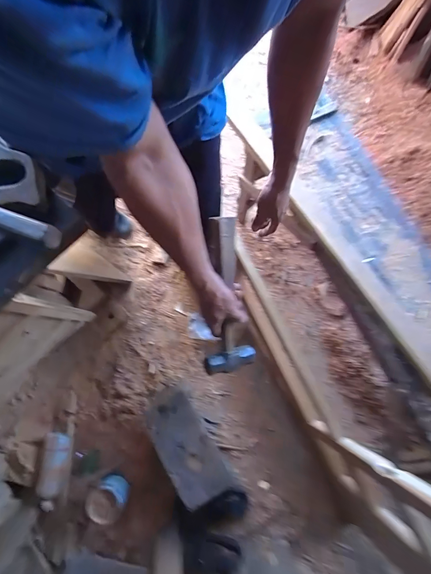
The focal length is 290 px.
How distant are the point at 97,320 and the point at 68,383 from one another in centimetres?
25.4

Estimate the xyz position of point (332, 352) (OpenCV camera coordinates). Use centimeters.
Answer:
(48.7, 27.9, 119.5)

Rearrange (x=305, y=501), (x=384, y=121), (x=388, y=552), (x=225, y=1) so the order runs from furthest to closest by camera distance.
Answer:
1. (x=384, y=121)
2. (x=305, y=501)
3. (x=388, y=552)
4. (x=225, y=1)

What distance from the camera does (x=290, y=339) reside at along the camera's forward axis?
1250 mm

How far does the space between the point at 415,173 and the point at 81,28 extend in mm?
1459

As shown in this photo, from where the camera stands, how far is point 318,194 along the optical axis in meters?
0.857

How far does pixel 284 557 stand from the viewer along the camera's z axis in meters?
0.903

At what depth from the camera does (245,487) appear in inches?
40.92

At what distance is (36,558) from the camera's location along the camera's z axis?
97.2 cm

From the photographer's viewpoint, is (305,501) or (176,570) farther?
(305,501)

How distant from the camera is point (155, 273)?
4.041ft

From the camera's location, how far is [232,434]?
107.5 centimetres

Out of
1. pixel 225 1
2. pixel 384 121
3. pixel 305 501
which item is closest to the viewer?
pixel 225 1

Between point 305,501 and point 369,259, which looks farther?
point 305,501

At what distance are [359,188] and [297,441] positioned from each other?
0.971m

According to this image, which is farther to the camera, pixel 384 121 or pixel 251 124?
pixel 384 121

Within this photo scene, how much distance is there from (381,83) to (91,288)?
1684 millimetres

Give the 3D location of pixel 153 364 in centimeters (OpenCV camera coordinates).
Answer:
(-25.2, 31.7, 115.4)

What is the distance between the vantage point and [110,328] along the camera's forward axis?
3.487 ft

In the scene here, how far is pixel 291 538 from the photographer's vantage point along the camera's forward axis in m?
1.004

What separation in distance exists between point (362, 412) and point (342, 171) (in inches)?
34.48

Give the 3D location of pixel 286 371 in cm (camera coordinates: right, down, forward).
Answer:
(24.6, 29.7, 99.3)

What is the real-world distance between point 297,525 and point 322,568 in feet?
0.751
